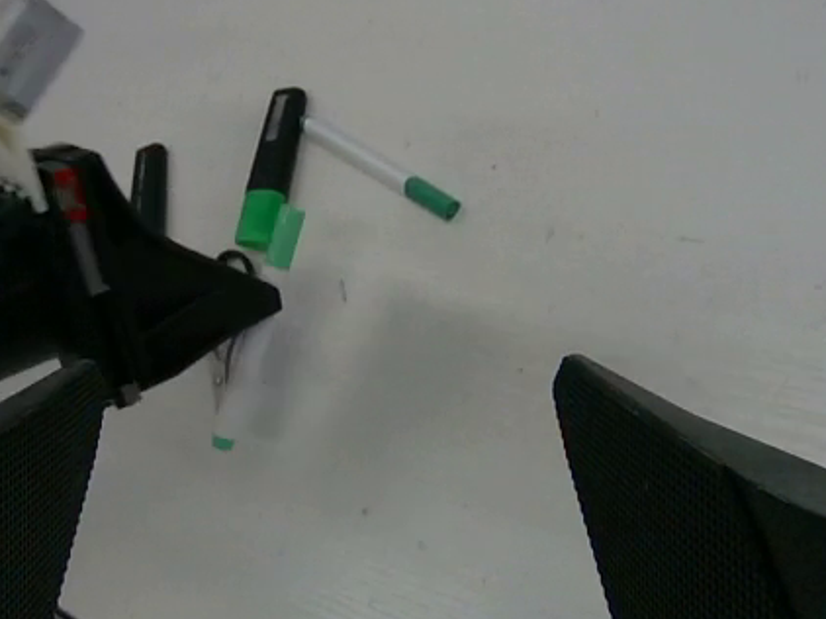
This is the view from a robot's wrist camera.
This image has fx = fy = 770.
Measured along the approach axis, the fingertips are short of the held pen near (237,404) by 131 millimetres.
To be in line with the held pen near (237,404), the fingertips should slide 53 millimetres to the left.
